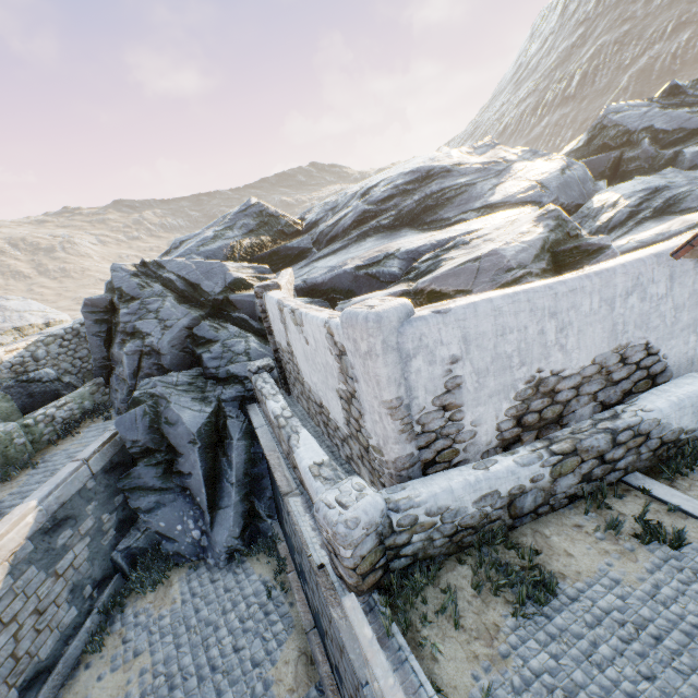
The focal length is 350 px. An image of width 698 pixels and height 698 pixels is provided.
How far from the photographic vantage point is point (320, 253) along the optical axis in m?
17.2

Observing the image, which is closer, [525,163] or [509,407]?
[509,407]

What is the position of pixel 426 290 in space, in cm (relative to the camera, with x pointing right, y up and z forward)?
(192, 143, 858)

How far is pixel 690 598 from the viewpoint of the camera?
11.5 feet

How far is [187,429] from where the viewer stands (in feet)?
30.9

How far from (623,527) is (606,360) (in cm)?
215

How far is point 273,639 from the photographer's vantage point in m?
7.14

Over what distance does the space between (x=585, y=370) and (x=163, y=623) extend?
1013 cm

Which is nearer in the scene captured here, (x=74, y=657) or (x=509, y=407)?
(x=509, y=407)

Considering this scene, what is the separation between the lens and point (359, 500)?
4074 millimetres

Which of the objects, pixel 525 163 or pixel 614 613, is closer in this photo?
pixel 614 613

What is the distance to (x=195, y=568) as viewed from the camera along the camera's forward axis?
29.8ft

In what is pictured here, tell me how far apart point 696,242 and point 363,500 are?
494 centimetres

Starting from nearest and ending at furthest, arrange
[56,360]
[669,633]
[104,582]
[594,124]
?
[669,633] < [104,582] < [56,360] < [594,124]

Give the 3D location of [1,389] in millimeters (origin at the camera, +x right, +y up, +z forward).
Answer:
(-10412, -1226, 10461)

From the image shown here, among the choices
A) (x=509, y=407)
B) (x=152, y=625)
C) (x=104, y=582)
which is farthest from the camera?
(x=104, y=582)

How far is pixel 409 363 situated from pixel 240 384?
733 centimetres

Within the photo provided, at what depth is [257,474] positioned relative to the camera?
989 cm

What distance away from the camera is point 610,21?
75062 mm

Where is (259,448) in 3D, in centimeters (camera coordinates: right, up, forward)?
(-259, -287, 1003)

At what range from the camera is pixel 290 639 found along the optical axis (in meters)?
7.07

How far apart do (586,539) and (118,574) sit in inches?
426

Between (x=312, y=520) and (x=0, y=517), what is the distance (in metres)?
7.27
